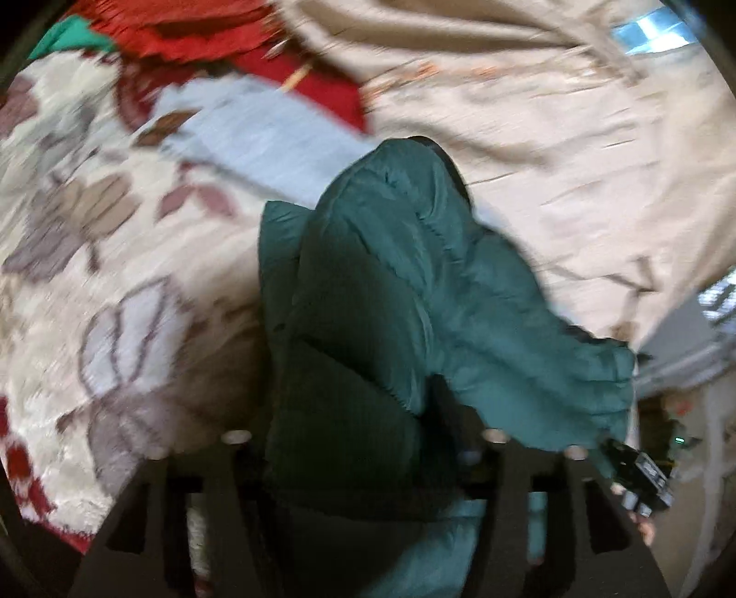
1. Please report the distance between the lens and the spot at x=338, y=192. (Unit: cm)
12.0 cm
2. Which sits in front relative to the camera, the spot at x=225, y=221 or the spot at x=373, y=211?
the spot at x=373, y=211
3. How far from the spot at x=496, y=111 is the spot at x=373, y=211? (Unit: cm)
33.5 cm
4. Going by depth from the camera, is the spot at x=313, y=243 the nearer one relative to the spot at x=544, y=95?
yes
